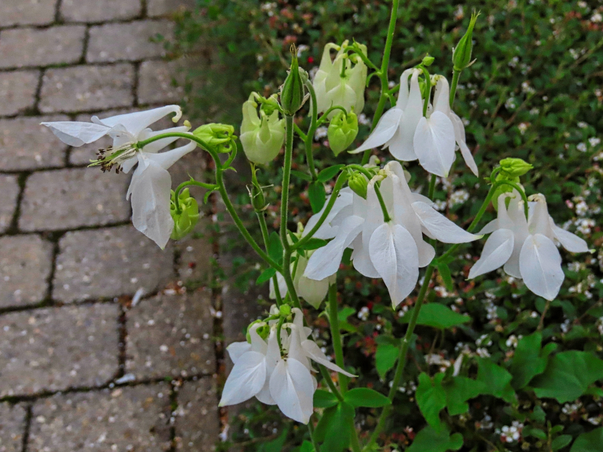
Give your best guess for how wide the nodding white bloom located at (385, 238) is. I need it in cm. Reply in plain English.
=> It's about 5.0 centimeters across.
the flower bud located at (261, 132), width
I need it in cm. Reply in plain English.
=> About 1.7 centimeters.
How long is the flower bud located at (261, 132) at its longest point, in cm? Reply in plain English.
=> It measures roughly 2.8 centimeters.
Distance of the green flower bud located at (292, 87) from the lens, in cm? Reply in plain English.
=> It's 29.6 centimeters away.
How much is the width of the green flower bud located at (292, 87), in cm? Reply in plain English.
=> roughly 0.8 centimeters
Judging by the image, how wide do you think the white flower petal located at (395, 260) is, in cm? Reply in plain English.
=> It's about 1.6 centimeters across.
